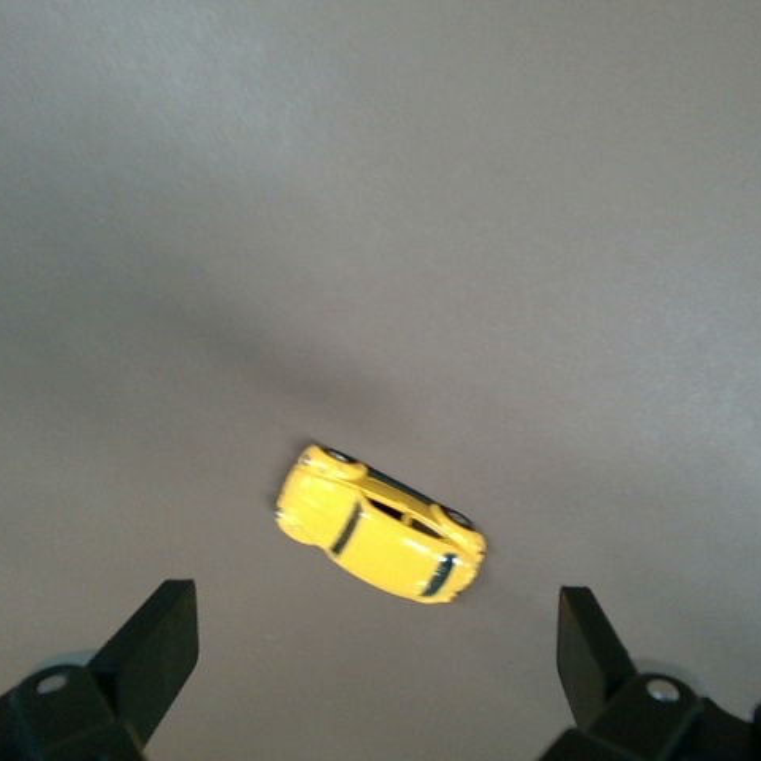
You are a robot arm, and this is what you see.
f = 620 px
Depth-wise, along the approach, the yellow beetle car at (x=403, y=543) lies in front of the fingers by 4.8 in.
